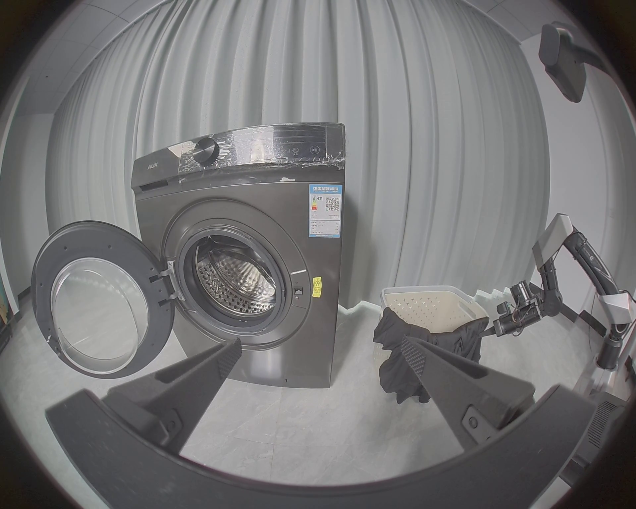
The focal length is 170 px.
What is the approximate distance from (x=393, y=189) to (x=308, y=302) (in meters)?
0.782

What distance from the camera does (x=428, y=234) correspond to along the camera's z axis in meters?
0.910

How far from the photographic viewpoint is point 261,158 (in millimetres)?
312

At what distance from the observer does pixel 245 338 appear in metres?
0.487

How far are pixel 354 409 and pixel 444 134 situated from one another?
1.415 meters

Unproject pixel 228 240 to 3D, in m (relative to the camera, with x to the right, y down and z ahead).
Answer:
(-0.243, -0.037, 0.442)

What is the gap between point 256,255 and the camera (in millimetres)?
439

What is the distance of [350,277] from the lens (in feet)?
3.277

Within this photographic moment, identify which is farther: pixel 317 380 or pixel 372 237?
pixel 372 237

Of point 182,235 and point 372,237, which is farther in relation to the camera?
point 372,237

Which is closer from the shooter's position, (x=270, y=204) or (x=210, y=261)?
(x=270, y=204)

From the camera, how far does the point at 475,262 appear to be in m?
1.017

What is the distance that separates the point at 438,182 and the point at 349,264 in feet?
2.476

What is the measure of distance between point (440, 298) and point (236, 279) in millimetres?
841

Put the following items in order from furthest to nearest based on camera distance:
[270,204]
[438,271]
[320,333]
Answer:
1. [438,271]
2. [320,333]
3. [270,204]

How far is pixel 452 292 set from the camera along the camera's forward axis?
2.090ft

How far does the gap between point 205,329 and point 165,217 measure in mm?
379

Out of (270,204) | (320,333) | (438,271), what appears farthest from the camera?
(438,271)

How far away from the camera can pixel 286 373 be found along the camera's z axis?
21.14 inches

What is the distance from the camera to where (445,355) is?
0.212 ft

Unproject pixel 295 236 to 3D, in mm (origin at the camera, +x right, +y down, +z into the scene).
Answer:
(-48, -40, 375)

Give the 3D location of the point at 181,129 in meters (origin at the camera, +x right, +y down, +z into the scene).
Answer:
(-0.775, -0.716, 0.686)

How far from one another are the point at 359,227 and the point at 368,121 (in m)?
0.564
